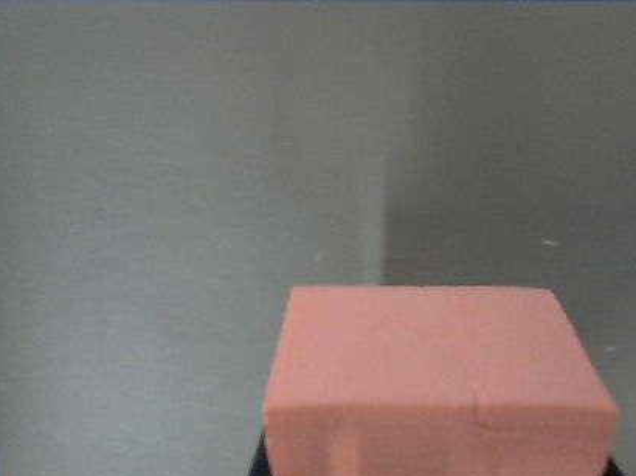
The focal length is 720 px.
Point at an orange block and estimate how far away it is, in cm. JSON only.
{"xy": [441, 416], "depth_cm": 12.6}
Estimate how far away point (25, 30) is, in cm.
21.7
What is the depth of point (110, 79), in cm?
21.8
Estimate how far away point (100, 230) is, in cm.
22.4
